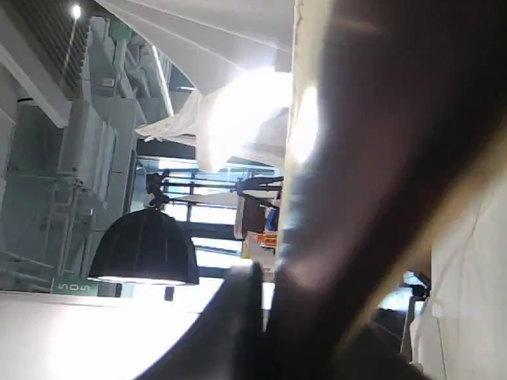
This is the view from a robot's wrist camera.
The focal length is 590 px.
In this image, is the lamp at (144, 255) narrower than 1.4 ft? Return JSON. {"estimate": false}
